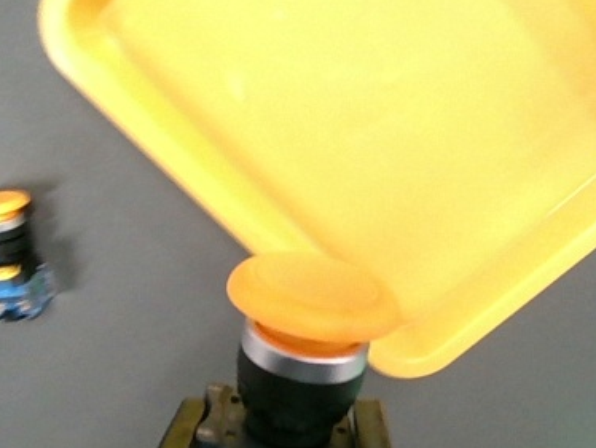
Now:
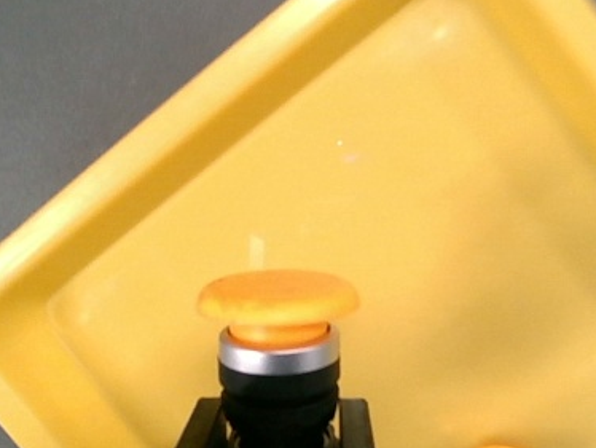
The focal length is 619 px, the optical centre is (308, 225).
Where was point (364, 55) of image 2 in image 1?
out of view
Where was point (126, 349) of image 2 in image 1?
[160, 44]
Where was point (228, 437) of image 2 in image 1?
on the gripper
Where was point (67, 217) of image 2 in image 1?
out of view
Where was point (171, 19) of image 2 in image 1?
out of view
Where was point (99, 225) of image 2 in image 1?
out of view
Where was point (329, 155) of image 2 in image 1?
out of view
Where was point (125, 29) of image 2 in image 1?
out of view
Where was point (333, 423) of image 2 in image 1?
on the gripper
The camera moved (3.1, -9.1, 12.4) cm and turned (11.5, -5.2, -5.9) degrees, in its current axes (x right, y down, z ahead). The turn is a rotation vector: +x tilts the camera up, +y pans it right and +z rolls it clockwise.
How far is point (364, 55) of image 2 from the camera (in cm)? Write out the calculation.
Match in image 1: out of view, so can't triangulate
Depth by eye ≈ 23.6 cm
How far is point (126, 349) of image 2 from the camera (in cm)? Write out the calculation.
Match in image 1: (160, 44)
Lens distortion: small
Without the rotation = (160, 44) rotated by (-11.5, 5.2, 5.9) degrees = (235, 164)
Shift in y = 164 - 349 = -185 px
Pixels from centre = 164 - 225 = -61 px
Depth = (focal length * move down - pixels from centre * move ahead) / shift = (619 * (-9.1) - (-61) * 12.4) / (-185) = (-5632.9 - (-756.4)) / (-185) = -4876.5 / (-185) = 26.4 cm
